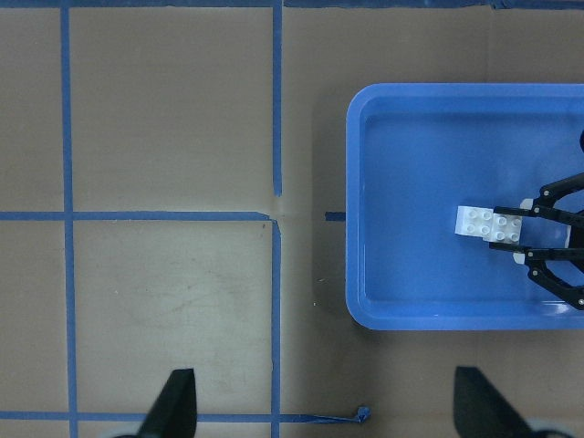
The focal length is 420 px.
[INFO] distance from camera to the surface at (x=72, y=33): 48.0 centimeters
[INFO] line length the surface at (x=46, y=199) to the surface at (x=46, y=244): 5.3 centimeters
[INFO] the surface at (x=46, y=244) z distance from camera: 49.5 centimeters
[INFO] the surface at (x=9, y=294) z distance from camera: 49.8 centimeters
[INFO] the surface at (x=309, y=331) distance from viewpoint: 49.7 centimeters
